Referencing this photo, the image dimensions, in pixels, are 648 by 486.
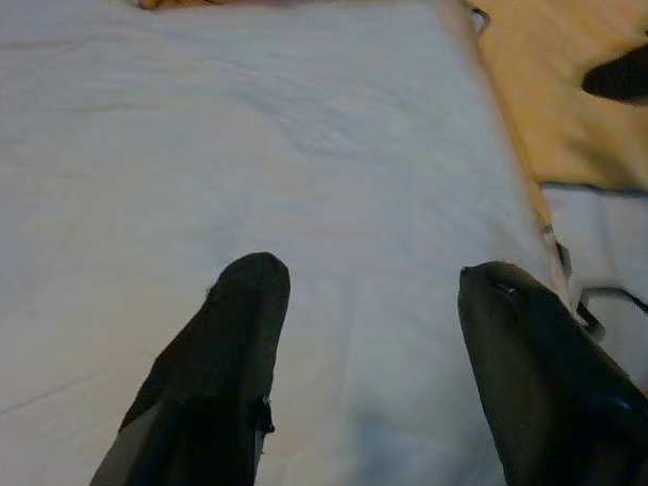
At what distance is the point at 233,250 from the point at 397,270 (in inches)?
4.39

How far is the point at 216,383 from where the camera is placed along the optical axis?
0.202ft

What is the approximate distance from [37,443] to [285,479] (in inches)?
5.45

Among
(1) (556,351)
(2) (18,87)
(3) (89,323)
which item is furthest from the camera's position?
(2) (18,87)

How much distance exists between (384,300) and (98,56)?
44.7cm

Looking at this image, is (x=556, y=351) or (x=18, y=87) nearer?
(x=556, y=351)

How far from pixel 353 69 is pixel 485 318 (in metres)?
0.37

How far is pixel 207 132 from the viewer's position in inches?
15.05

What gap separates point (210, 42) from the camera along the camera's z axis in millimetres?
479

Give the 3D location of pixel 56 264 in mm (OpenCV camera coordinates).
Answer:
(-191, 15, 317)

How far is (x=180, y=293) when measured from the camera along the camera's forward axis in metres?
0.29

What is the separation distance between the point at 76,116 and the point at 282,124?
21.5 centimetres

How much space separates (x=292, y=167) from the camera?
340mm

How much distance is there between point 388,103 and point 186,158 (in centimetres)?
17.5

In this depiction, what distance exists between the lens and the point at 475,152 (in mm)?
319

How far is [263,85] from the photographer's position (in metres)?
0.41

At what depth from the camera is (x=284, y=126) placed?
372mm

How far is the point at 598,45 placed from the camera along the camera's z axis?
339 mm

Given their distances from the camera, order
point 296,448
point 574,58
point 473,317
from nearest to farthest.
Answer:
1. point 473,317
2. point 296,448
3. point 574,58

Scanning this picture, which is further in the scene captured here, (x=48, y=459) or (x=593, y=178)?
(x=593, y=178)

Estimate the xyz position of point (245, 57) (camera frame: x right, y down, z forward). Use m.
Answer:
(-0.081, -0.190, 0.451)

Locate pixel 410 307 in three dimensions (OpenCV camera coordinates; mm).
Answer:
(52, 39, 264)
